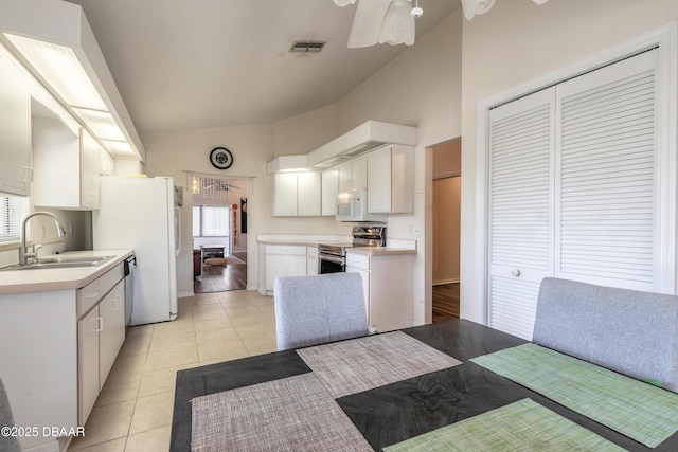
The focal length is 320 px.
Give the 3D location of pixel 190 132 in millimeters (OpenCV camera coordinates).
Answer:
(-2391, -1498, 5133)

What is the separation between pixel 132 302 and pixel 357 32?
3.67 meters

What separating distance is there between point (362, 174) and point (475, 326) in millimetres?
2936

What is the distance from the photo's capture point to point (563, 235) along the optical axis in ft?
6.30

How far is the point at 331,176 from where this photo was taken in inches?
198

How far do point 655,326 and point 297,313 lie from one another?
1241 millimetres

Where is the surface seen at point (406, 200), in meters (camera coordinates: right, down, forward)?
(0.77, -0.29, 3.66)

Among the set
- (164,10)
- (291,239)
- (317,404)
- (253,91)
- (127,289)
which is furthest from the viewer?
(291,239)

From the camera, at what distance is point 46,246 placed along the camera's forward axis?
9.26ft

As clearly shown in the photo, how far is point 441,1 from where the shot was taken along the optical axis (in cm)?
304

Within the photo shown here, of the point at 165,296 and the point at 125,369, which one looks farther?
the point at 165,296

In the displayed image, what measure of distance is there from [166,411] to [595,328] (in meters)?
2.35

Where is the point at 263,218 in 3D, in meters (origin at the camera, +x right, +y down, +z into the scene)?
(-1.35, -0.13, 5.69)

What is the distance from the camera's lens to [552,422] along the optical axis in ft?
2.48

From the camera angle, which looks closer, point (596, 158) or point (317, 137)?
point (596, 158)

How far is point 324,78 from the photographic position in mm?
4316

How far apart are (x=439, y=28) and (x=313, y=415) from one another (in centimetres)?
388

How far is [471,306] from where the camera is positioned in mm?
2490

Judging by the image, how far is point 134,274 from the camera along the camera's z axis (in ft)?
11.9

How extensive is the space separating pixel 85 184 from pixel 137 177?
0.94m

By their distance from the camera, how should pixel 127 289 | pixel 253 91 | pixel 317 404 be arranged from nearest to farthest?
1. pixel 317 404
2. pixel 127 289
3. pixel 253 91

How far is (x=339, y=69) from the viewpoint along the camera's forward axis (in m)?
4.12

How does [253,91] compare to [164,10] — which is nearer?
[164,10]
